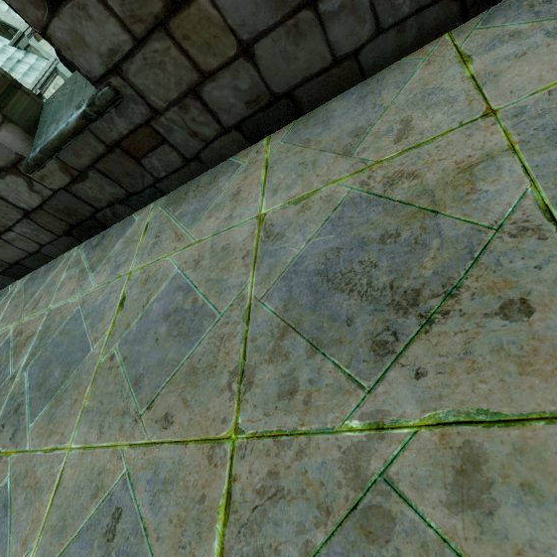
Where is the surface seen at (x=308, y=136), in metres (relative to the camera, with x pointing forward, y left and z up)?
(2.02, -0.19, 0.90)

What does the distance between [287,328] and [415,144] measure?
106 cm

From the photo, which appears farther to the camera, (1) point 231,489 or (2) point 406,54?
(2) point 406,54

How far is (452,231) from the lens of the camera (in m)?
1.20

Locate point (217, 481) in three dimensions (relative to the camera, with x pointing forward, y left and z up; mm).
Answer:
(1256, 239, -806)

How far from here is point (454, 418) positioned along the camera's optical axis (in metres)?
0.92

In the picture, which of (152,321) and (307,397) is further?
(152,321)

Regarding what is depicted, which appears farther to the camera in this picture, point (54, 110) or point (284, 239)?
point (54, 110)

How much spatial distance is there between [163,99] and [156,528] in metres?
2.34

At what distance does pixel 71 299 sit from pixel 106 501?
189 centimetres

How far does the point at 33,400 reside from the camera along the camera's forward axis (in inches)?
94.4

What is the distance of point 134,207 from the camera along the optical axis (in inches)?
115

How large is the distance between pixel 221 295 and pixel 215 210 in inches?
28.6

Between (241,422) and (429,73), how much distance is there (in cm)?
196

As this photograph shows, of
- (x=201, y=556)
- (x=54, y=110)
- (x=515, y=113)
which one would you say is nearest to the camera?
(x=201, y=556)

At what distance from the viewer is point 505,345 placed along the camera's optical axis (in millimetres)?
934

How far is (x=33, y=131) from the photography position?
8.55ft

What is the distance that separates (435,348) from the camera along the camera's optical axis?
3.41 ft

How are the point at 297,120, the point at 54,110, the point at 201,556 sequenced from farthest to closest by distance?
the point at 54,110 → the point at 297,120 → the point at 201,556

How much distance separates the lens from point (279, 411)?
1.25 meters

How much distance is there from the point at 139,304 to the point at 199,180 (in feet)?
3.55

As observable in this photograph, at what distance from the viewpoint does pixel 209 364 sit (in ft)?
5.16

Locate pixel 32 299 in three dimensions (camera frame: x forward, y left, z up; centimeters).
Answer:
(343, 259, -22)
